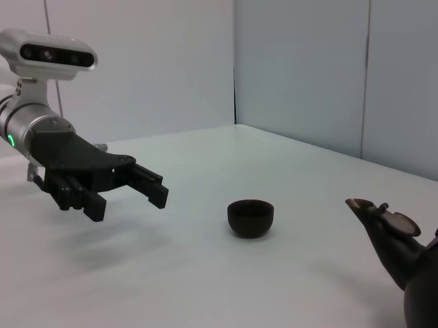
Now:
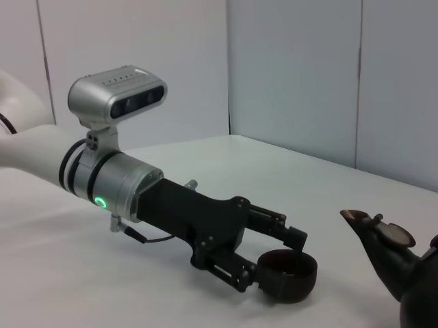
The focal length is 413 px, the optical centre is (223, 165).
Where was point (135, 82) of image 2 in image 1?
moved
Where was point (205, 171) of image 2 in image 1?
[210, 161]
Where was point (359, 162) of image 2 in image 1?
[365, 153]
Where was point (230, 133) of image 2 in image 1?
[236, 123]
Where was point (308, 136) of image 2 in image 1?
[313, 126]
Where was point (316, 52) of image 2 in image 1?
[322, 42]
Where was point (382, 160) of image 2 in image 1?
[388, 151]
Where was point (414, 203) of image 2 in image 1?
[419, 193]
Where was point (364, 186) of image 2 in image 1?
[369, 177]
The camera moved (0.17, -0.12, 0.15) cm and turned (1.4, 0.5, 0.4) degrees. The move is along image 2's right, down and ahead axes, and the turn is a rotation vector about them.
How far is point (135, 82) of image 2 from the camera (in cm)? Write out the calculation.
Same point in image 1: it moved, so can't triangulate
Estimated depth ≈ 37.5 cm
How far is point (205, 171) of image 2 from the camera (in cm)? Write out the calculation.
Same point in image 1: (210, 161)
Lens distortion: small
With the camera's turn undone = (210, 161) rotated by (-1.4, -0.5, -0.4) degrees = (206, 171)
Parallax in x = 206 - 205 = 1 px, too small to triangulate
Estimated depth ≈ 72.8 cm
